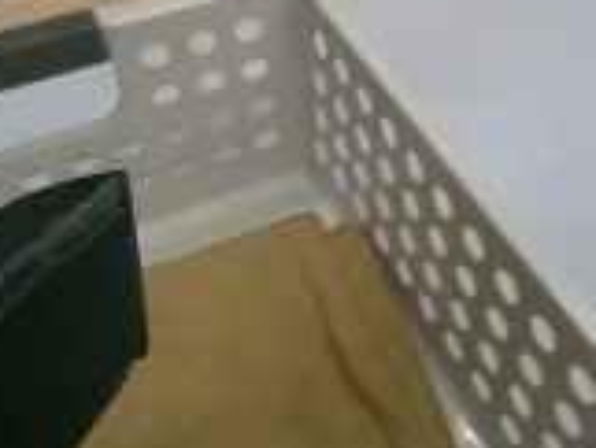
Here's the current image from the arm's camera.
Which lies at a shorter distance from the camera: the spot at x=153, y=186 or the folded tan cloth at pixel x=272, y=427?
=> The folded tan cloth at pixel x=272, y=427.
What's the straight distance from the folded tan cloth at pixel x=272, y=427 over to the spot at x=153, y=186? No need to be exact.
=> 10 cm.
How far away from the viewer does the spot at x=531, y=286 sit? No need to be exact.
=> 18 cm.
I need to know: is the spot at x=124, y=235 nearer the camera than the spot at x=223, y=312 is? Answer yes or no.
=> Yes.
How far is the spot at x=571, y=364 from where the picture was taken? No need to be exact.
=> 17 cm.
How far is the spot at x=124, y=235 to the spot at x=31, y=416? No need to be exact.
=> 2 cm.
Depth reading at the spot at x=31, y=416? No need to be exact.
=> 7 cm.
